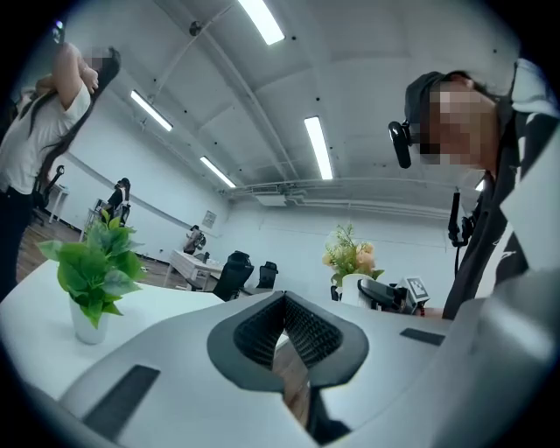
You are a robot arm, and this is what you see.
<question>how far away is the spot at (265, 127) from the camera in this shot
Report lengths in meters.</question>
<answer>Approx. 2.394m.</answer>
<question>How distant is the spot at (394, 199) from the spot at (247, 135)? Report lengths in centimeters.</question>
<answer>Approx. 392.9cm.</answer>
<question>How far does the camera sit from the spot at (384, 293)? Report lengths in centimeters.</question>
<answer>Approx. 21.0cm.</answer>
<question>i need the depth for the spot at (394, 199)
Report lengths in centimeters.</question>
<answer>Approx. 273.9cm.</answer>
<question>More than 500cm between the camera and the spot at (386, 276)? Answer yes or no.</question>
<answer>No.</answer>
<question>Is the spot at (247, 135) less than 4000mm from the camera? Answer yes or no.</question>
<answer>Yes.</answer>
